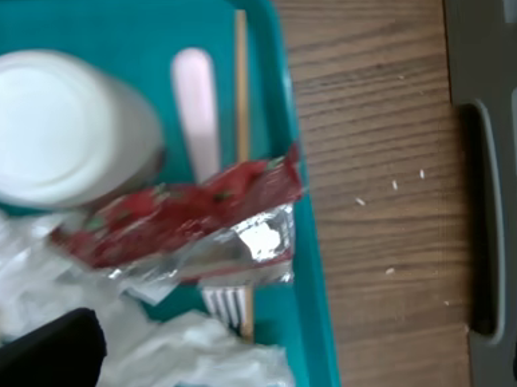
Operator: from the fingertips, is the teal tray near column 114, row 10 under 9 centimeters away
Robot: no
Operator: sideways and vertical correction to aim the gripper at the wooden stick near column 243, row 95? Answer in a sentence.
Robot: Getting the TCP in line with the wooden stick near column 243, row 95 takes 3.9 centimeters left and 0.5 centimeters up.
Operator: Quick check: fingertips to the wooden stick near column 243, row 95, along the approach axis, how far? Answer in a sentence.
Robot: The forward distance from the fingertips along the tool axis to the wooden stick near column 243, row 95 is 17.5 centimeters.
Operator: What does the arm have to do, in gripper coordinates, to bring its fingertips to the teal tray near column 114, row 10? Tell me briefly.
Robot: Shift 10.8 centimeters left, 5.1 centimeters up and 18.3 centimeters forward.
